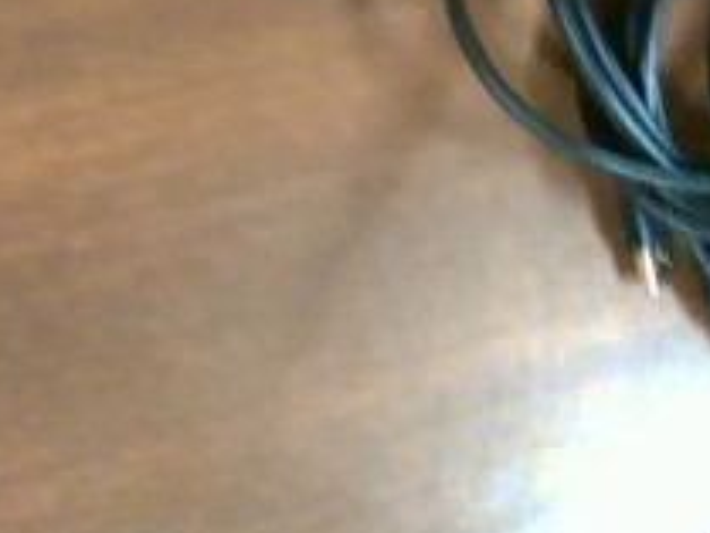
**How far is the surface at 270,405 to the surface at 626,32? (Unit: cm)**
15.6 centimetres

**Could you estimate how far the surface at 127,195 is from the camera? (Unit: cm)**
31.8 centimetres

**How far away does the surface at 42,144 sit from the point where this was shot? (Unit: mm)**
309 millimetres

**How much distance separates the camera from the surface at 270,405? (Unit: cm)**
33.3 centimetres

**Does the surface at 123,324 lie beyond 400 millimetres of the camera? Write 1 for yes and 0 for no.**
0

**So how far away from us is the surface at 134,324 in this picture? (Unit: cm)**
31.9 centimetres

